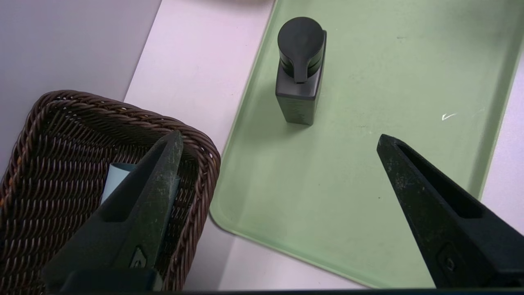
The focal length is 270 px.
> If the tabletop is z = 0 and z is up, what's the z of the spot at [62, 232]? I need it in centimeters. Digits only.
4.5
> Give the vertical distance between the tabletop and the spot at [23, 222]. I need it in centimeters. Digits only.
9.0
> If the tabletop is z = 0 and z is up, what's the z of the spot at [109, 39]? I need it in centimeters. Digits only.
5.9
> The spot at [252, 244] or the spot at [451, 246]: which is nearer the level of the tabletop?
spot at [252, 244]
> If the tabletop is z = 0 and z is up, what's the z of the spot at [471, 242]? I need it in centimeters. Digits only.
22.8
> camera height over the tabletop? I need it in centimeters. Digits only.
30.9
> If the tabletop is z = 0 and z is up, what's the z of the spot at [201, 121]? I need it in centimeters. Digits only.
0.0
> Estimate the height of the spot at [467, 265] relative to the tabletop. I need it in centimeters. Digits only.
22.5
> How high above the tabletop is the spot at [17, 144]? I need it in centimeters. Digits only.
11.4
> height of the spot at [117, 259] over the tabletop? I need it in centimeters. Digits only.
25.1
